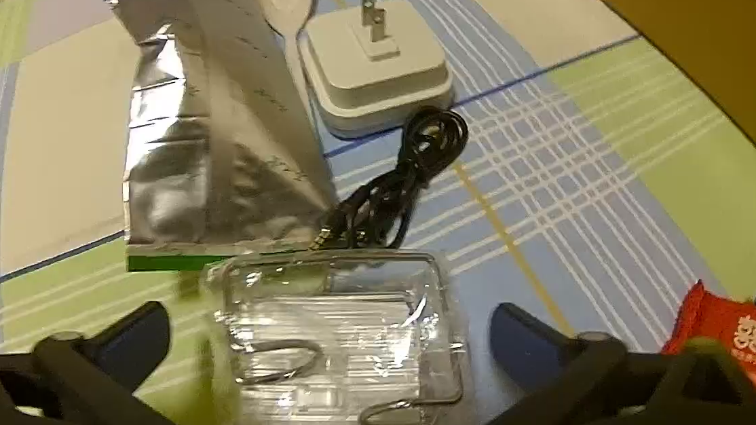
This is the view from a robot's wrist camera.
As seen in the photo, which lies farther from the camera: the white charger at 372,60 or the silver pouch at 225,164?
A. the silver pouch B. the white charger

B

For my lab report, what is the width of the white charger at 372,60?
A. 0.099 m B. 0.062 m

B

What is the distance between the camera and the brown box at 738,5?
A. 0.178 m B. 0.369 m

A

